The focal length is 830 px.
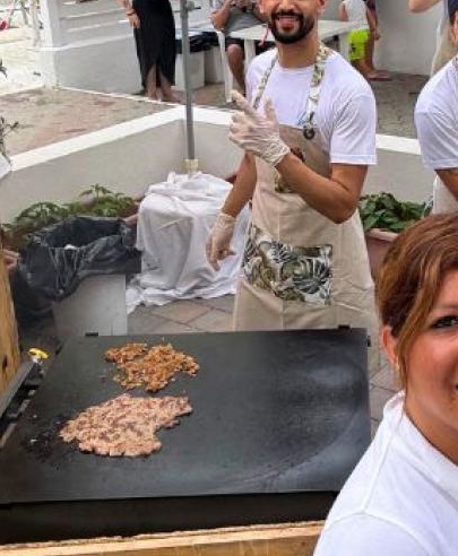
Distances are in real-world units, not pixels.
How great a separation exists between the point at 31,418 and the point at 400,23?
345 inches

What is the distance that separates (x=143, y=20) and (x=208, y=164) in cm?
245

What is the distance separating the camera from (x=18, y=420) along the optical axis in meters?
2.08

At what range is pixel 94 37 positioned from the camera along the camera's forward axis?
9.04 m

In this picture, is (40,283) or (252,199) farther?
(40,283)

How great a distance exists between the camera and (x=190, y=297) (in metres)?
5.06

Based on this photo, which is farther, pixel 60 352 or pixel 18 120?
pixel 18 120

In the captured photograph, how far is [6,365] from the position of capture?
366cm

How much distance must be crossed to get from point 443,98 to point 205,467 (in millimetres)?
1576

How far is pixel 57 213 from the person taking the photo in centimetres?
506

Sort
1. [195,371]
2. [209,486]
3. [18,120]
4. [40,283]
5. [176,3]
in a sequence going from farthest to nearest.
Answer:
[176,3] > [18,120] > [40,283] > [195,371] > [209,486]

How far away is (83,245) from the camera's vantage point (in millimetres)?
4403

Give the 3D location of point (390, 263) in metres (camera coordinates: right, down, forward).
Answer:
(0.26, -0.02, 1.33)

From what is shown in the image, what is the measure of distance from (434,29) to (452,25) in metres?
7.05

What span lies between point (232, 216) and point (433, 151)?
774 millimetres

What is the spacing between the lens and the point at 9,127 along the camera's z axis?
5934mm

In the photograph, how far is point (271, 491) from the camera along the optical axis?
5.75ft

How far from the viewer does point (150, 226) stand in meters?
5.02

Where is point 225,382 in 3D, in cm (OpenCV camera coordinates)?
(-1, 27, 217)

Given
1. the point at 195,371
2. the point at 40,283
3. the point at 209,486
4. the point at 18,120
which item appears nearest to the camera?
the point at 209,486

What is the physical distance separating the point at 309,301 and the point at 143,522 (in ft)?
3.88

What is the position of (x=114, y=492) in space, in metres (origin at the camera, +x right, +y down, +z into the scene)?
(-0.24, 0.45, 1.79)

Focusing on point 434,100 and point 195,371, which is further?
point 434,100
